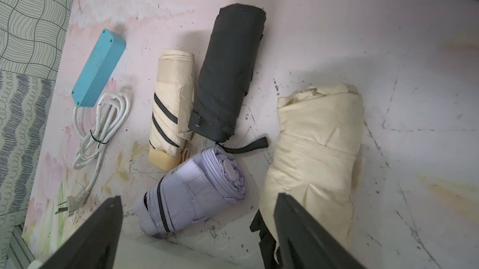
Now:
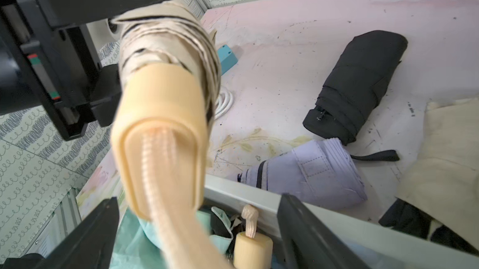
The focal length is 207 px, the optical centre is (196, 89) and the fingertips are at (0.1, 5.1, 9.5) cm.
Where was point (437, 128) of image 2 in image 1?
[283, 132]
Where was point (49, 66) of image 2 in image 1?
out of view
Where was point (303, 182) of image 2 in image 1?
[193, 200]
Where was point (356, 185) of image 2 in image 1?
[233, 193]
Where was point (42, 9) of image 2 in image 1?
out of view
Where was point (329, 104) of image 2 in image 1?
[203, 108]
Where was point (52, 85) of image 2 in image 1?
out of view
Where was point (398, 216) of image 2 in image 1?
[259, 226]
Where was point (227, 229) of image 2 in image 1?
out of view
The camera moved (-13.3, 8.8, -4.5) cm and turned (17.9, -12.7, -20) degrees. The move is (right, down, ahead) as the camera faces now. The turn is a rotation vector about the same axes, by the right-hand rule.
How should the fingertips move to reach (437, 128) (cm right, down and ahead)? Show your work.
Same point in image 1: (283, 132)
Lens distortion: small
Without the rotation = (283, 132) rotated by (-17.9, 12.7, 20) degrees = (323, 265)
Parallax in y = 265 − 128 = 137 px
Pixels from centre = 265 − 89 = 176 px
Depth = (focal length × move down − pixels from centre × move ahead) ÷ parallax = (207 × 8.8 − 176 × (-4.5)) ÷ 137 = (1821.6 − (-792)) ÷ 137 = 2613.6 ÷ 137 = 19.1 cm
Right of the camera ≈ 22.3 cm
Down from the camera ≈ 3.4 cm
Offset = (right, down, depth) − fingertips = (22.3, 3.4, 19.1) − (0.1, 5.1, 9.5) = (22.2, -1.7, 9.6) cm
Between the fingers? no
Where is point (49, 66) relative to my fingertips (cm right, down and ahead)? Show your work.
Same point in image 1: out of view, so can't triangulate
Depth ≈ 12.6 cm
Right of the camera = (x − centre x) × depth ÷ focal length = (49 − 196) × 12.6 ÷ 207 = -8.9 cm
Down from the camera = (y − centre y) × depth ÷ focal length = (66 − 89) × 12.6 ÷ 207 = -1.4 cm
Offset = (right, down, depth) − fingertips = (-8.9, -1.4, 12.6) − (0.1, 5.1, 9.5) = (-9.0, -6.5, 3.1) cm
Between the fingers? no
